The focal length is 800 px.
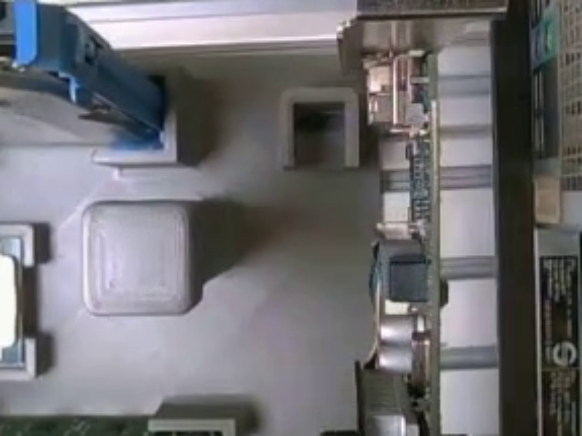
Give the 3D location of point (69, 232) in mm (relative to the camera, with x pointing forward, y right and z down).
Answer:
(344, -93, 6)

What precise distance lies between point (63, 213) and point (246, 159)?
8.1 cm

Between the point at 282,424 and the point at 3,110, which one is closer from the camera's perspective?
the point at 3,110

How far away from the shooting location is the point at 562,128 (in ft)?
0.913

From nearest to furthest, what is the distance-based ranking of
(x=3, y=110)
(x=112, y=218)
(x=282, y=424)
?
(x=112, y=218) → (x=3, y=110) → (x=282, y=424)

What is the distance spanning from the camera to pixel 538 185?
31.2 cm

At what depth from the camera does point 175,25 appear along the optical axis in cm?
34.8

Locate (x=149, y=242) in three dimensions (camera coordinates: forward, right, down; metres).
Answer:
(0.202, -0.035, 0.006)

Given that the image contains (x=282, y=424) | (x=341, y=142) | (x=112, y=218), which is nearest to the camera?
(x=112, y=218)

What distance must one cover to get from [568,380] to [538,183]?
3.25 inches

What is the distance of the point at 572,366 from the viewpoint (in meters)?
0.322

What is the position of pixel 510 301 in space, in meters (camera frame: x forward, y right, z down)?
(0.324, 0.090, 0.034)

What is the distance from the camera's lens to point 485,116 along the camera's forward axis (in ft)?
1.109

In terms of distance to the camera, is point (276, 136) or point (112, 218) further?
point (276, 136)

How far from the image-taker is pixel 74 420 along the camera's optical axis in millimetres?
341

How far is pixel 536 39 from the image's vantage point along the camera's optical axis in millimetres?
310

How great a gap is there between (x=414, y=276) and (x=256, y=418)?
0.215 meters

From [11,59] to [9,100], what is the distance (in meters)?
0.031

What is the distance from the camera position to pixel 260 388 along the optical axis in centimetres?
34.0

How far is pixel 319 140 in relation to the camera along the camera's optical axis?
320 mm

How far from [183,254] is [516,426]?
7.46 inches

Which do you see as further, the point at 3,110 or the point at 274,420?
the point at 274,420

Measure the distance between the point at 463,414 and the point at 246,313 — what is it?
0.103 m
